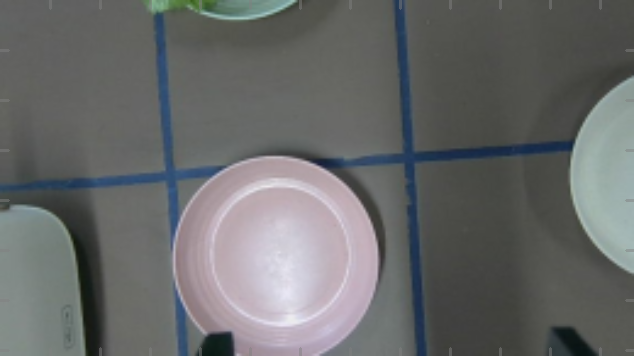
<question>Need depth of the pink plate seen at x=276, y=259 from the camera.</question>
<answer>~517mm</answer>
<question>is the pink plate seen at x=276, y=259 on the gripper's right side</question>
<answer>No</answer>
